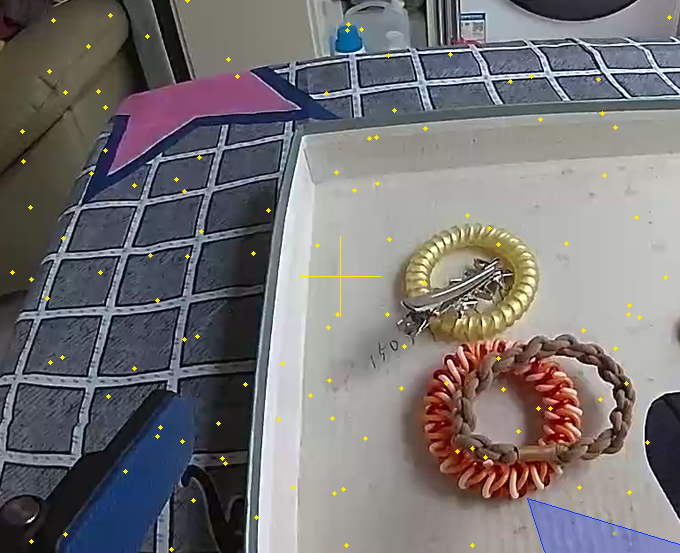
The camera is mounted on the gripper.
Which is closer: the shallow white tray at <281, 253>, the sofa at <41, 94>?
The shallow white tray.
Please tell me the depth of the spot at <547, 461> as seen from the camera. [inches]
5.9 inches.
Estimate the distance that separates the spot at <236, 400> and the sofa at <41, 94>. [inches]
26.2 inches.
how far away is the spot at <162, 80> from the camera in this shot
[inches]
39.8 inches.
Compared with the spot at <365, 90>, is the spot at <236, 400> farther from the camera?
No.
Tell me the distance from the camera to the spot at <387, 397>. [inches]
7.5 inches.
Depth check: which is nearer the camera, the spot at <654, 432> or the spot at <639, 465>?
The spot at <654, 432>.
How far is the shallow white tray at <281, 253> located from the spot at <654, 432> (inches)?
5.7 inches.
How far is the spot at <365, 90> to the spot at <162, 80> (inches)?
32.4 inches.
